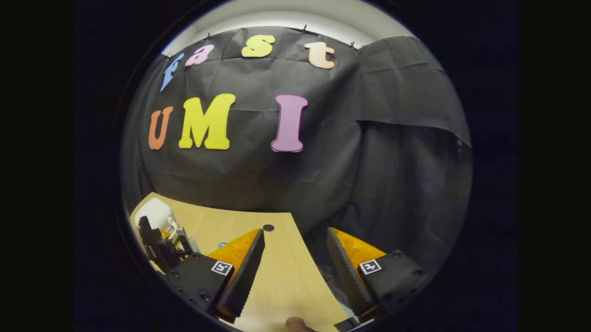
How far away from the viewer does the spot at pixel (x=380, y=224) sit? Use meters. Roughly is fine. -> about 0.67 m
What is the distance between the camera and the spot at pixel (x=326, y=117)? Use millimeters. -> about 723 mm
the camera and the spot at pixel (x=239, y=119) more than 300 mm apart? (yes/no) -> yes
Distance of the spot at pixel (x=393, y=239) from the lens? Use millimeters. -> about 585 mm
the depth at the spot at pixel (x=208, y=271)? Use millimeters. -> about 60 mm
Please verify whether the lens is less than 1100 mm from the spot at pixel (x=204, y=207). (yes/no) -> yes
